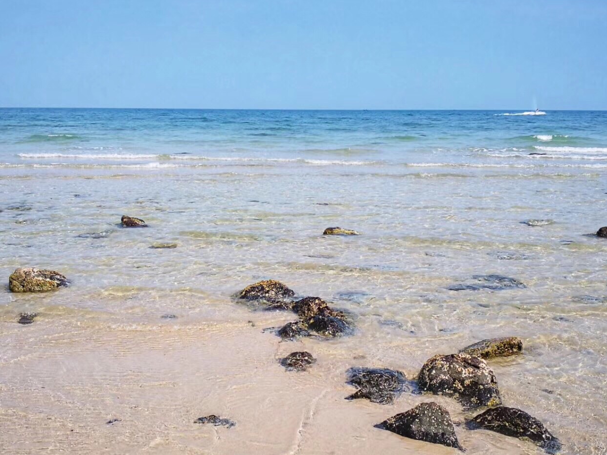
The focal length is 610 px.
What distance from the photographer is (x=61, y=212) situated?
40.1 ft

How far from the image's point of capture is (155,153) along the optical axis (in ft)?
91.0

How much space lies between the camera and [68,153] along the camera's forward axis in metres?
27.8

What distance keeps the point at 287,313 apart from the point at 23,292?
2.99 meters

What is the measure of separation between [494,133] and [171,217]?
35765 millimetres

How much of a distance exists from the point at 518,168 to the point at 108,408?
2011 centimetres

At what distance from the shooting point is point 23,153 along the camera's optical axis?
90.7 ft

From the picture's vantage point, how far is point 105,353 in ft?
17.7

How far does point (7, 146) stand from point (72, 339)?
29.0 metres

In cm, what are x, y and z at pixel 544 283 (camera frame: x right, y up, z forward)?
(294, -68, 730)

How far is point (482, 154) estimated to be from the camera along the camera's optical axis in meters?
27.8

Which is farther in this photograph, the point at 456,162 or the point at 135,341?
the point at 456,162

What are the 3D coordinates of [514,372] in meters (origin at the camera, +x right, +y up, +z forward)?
(1.73, -1.19, 4.91)

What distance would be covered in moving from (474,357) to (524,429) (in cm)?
85

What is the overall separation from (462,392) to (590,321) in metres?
2.39

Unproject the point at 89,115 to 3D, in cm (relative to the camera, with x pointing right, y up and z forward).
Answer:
(-2770, 1461, 8151)

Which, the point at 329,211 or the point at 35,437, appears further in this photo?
the point at 329,211

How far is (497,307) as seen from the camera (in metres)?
6.48

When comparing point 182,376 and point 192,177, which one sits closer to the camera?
point 182,376

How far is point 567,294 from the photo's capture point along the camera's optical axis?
685 cm

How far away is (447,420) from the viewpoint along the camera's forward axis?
3.94 m

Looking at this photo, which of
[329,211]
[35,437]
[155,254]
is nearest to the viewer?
[35,437]

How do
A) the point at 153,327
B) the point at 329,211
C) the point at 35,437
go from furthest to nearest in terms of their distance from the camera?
the point at 329,211, the point at 153,327, the point at 35,437
